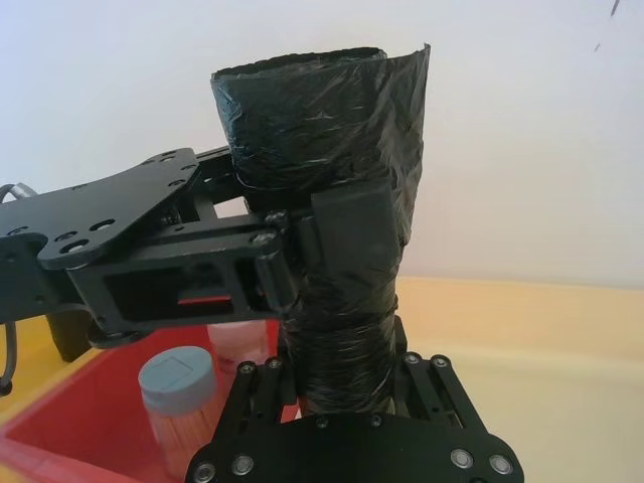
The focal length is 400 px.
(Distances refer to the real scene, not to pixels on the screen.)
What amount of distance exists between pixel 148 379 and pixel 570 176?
1.304 ft

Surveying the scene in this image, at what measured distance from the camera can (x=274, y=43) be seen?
0.401 meters

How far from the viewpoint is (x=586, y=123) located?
1.154 feet

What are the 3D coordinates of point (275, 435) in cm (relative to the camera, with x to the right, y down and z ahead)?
(-1.3, 5.3, 10.8)

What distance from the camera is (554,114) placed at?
1.167 ft

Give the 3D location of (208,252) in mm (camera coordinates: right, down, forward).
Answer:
(-27, 3, 96)

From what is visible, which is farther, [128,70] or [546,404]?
[128,70]

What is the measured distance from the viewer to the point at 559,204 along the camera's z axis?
38.1cm

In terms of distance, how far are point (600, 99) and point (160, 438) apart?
44.6cm

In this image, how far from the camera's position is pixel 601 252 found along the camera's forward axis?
1.266 ft

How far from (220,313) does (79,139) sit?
0.540 metres

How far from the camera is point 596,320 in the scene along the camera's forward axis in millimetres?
364

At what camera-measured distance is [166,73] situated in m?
0.447

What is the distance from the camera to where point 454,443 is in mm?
102

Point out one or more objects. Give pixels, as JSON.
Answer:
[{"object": "garbage bag", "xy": [332, 131]}]

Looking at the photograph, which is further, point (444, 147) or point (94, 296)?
point (444, 147)

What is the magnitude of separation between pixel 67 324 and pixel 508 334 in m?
0.443

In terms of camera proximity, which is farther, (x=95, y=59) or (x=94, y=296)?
(x=95, y=59)
